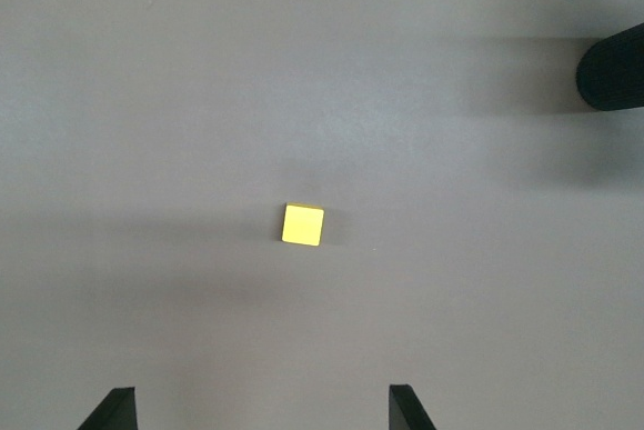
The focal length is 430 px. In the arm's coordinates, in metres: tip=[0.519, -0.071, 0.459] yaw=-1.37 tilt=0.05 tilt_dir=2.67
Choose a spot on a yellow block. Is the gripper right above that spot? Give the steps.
Yellow block: pixel (303, 225)
Where the gripper would land: (290, 233)
Gap right in the picture ≈ 0.018 m
Gap up in the picture ≈ 0.011 m
Picture right, in the arm's axes = (cos(yaw), sin(yaw)) = (cos(-1.37), sin(-1.37)) = (0.199, -0.980)
Picture up, in the arm's axes = (-sin(yaw), cos(yaw)) = (0.980, 0.199)
Move = gap right × picture right + gap up × picture up = 0.018 × (0.199, -0.980) + 0.011 × (0.980, 0.199) = (0.014, -0.015) m
New position = tip + move = (0.519, -0.071) + (0.014, -0.015) = (0.533, -0.086) m
Distance to move = √(0.014² + (-0.015)²) = 0.021 m
Lined up (within 0.02 m)? 0.021 ≥ 0.02, so no
